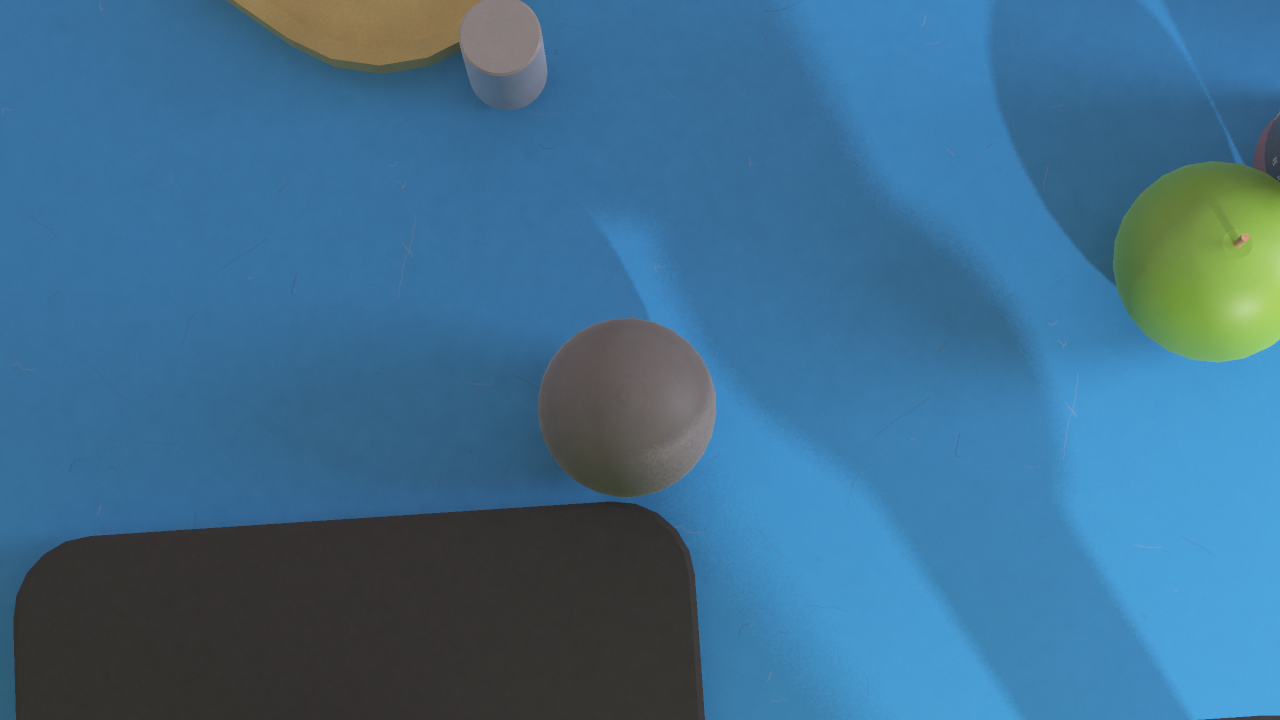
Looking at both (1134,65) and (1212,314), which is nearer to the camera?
(1212,314)

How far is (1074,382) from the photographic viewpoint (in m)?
0.791

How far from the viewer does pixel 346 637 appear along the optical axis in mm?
769

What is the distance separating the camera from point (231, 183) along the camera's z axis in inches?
31.57

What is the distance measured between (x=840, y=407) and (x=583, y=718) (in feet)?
0.433

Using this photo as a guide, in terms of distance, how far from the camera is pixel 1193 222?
0.741 meters

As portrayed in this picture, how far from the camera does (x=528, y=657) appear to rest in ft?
2.521

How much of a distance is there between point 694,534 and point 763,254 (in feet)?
0.315

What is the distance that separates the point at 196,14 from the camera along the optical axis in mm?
811

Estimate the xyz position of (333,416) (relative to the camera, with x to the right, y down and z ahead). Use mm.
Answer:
(-101, 19, 790)

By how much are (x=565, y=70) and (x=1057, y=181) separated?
6.65 inches

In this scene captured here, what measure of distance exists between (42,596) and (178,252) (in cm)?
12.1

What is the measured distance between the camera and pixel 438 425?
790 mm

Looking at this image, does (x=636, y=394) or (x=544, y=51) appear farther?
(x=544, y=51)

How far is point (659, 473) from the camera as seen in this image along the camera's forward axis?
74.4 cm

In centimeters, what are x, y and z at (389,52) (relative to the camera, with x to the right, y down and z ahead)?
(-8.3, -10.2, 79.8)

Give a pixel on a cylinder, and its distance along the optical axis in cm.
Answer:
(503, 53), 76.2 cm
